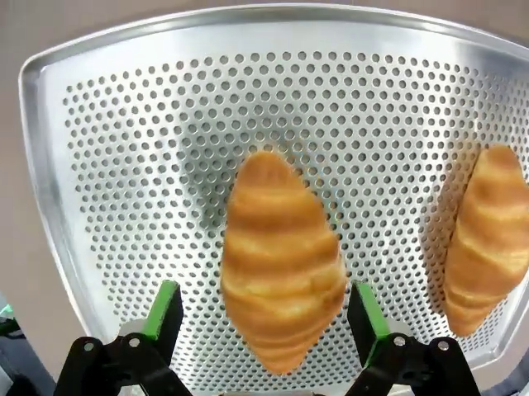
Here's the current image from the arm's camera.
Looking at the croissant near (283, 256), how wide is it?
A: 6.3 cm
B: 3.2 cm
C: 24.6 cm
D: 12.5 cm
A
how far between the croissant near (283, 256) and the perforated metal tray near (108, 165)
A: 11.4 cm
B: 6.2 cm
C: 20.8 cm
A
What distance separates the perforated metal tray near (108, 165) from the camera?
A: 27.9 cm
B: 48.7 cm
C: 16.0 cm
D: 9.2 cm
C
